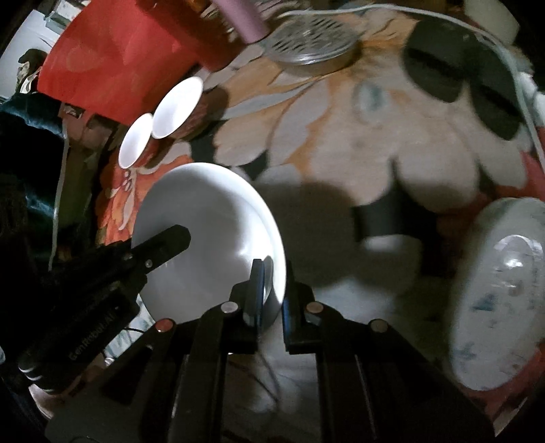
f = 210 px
Query: Say the depth of point [277, 350]. Roughly is fine.
Result: 0.20m
Query: If I'm looking through this camera, how far away is point [388, 107]? Roughly is fine.
Result: 0.19m
Query: How far into the scene is point [213, 67], counting from the camera? Roughly is fine.
Result: 0.31m
Query: Looking at this photo, is point [307, 84] farther from the camera than point [194, 232]? Return a boolean.
Result: true
Query: distance camera point [273, 389]
Roughly is fine.
Result: 0.19m
Query: How far away does point [407, 305] sit from the point where this was shot? Roughly is fine.
Result: 0.16m
